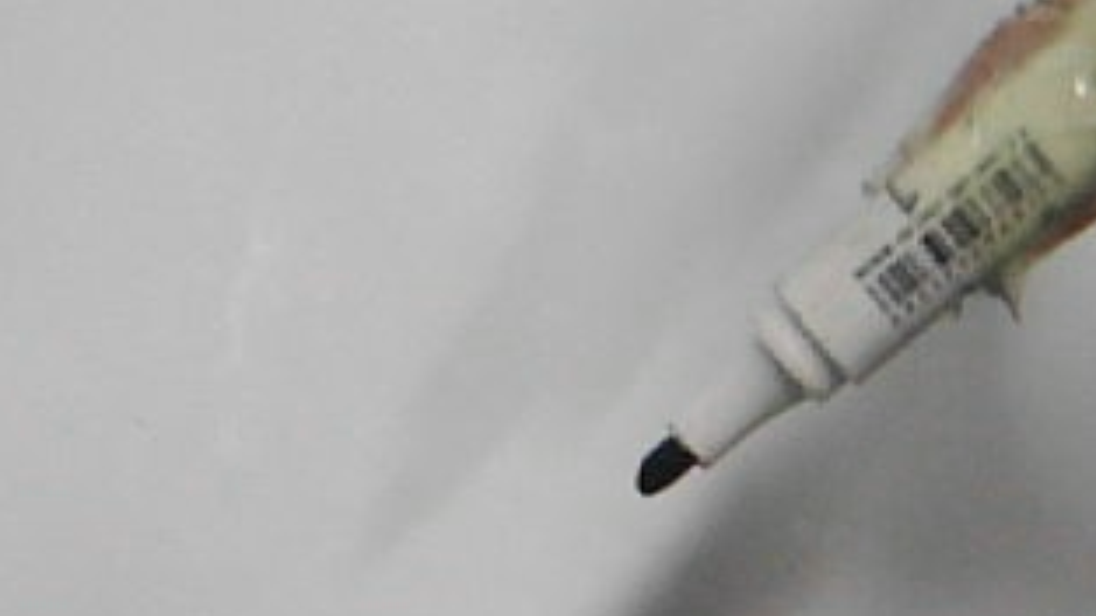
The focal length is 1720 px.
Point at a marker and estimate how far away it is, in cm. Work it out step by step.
Position in the image: (971, 236)
Opposite edges: (908, 142), (1027, 271)
Apparent size = √((1027 - 908)² + (271 - 142)²) = 176 px
Actual size ≈ 2.0 cm
Depth = focal length · actual size / apparent size = 1720 · 2.0 / 176 = 19.5 cm
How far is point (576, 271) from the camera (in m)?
0.237
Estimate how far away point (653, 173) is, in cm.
24.8
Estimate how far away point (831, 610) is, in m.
0.272
